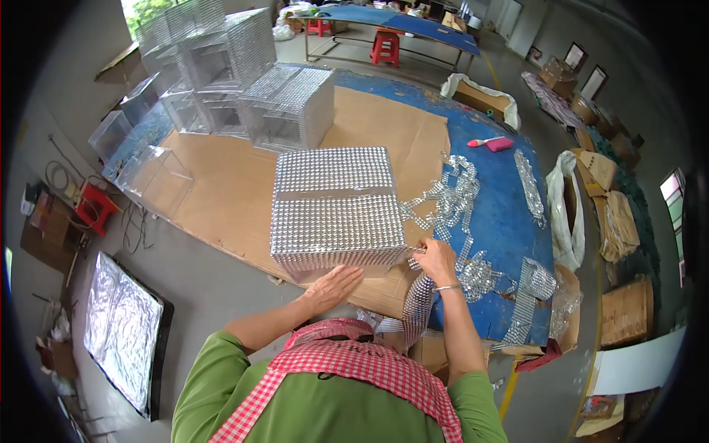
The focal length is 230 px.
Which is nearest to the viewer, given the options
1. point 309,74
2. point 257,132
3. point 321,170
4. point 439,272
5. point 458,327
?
point 458,327

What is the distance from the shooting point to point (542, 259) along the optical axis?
685 mm

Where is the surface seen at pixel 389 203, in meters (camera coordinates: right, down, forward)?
(0.076, -0.043, 0.461)

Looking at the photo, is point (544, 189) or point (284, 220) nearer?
point (284, 220)

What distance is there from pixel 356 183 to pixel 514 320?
2.297 feet

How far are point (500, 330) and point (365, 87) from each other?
121.3 cm

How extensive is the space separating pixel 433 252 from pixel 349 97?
86.5 cm

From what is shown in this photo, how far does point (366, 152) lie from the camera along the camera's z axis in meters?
0.512

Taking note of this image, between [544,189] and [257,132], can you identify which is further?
[544,189]

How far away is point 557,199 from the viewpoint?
80.1 centimetres

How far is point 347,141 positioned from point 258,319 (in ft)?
2.427

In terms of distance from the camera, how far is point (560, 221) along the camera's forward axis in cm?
76.4

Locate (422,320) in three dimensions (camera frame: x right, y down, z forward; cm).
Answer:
(19.5, 26.3, 56.7)

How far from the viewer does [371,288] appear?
0.628 meters

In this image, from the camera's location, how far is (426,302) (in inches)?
21.07

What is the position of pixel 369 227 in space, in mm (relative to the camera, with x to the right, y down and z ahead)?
(34, 4, 436)

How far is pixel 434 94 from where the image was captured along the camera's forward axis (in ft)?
3.480

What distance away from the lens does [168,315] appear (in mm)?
1031

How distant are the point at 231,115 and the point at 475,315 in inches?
49.81

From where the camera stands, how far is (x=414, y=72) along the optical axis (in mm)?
2018

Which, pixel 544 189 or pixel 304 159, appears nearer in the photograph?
pixel 304 159

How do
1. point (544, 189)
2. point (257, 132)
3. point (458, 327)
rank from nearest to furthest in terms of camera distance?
point (458, 327), point (257, 132), point (544, 189)

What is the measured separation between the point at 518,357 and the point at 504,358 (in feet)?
1.815
